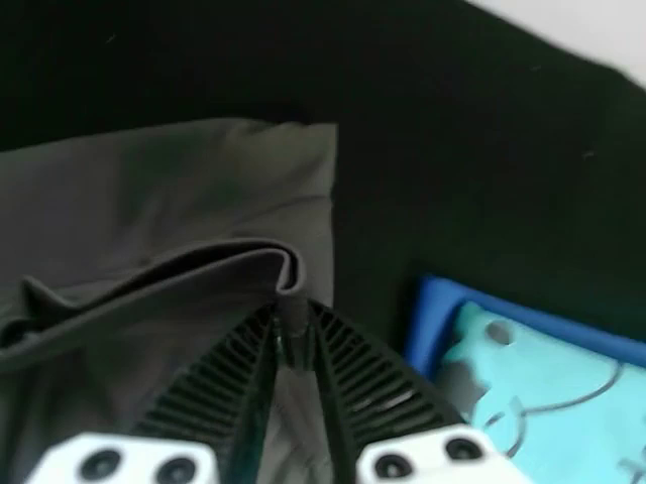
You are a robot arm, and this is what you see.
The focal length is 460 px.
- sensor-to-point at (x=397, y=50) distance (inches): 9
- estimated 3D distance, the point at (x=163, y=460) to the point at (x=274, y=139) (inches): 6
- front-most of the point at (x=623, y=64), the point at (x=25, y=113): point at (x=25, y=113)
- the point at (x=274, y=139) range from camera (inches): 8
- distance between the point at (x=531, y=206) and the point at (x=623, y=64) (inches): 4
